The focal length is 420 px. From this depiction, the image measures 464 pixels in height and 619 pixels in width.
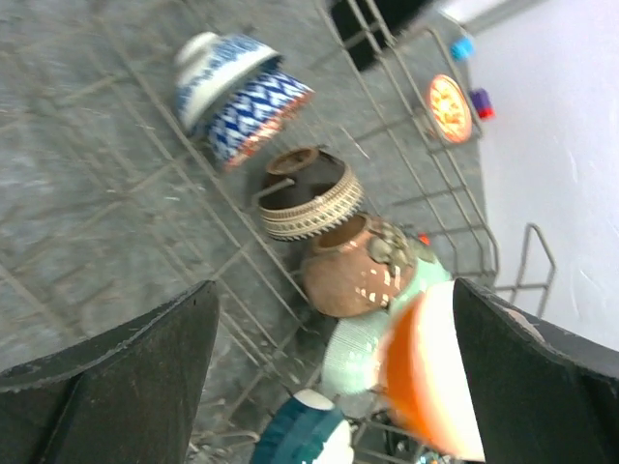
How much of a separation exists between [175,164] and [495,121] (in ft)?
2.280

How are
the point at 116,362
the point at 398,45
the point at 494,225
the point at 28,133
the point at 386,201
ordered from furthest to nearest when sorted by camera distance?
1. the point at 494,225
2. the point at 398,45
3. the point at 386,201
4. the point at 28,133
5. the point at 116,362

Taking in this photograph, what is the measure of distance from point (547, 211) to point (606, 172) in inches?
4.70

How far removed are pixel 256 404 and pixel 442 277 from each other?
0.847 ft

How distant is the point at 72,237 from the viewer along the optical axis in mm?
381

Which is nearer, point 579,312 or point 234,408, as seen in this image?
point 234,408

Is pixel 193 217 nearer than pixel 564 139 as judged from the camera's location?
Yes

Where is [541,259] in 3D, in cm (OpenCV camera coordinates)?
(45.2, 5.4, 78.1)

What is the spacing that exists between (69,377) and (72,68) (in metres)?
0.412

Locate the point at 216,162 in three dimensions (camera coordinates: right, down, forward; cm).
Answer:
(-10.3, -7.7, 47.4)

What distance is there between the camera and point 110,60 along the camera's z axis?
420 millimetres

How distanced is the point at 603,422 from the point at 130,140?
1.440 feet

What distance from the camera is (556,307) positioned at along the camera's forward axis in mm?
759

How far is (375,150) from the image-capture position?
64.7 cm

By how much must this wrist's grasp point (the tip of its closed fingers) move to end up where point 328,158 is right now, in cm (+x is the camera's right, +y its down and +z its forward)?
(1.1, -9.3, 26.9)

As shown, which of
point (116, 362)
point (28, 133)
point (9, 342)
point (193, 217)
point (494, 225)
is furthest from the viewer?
point (494, 225)

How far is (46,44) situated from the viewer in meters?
0.387

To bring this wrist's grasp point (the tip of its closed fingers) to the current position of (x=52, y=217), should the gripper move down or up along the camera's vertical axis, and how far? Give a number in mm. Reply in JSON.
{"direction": "up", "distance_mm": 32}

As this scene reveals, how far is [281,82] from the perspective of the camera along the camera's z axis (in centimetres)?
37.1

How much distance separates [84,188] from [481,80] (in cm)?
81.3

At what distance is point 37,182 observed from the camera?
1.213ft

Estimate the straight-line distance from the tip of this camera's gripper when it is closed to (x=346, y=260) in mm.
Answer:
267

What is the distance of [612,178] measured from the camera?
692 mm

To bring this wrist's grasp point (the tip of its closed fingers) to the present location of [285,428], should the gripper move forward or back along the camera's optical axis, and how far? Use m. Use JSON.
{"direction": "forward", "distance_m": 0.211}

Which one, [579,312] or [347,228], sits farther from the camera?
[579,312]

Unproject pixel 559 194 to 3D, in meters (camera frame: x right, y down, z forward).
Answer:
(0.475, -0.071, 0.759)

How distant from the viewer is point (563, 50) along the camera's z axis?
75.8 centimetres
